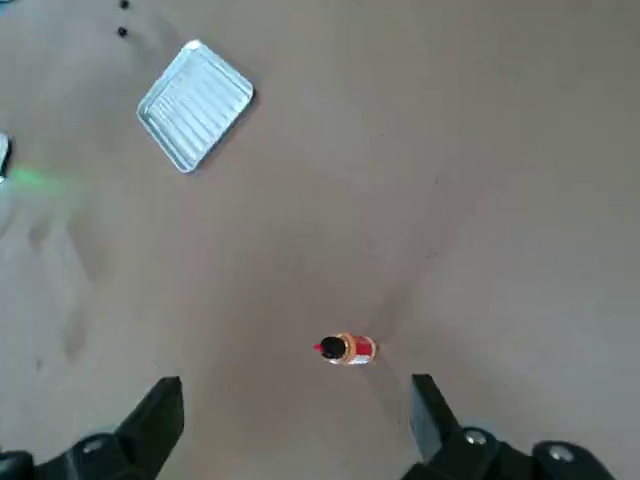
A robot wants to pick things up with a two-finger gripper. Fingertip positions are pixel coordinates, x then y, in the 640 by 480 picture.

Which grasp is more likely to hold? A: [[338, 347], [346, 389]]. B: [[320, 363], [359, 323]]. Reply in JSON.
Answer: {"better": "B", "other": "finger_hits_object"}

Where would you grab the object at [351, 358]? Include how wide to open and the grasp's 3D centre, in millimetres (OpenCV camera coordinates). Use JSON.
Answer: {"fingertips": [[344, 374], [346, 323]], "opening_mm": 52, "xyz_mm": [25, 114, 412]}

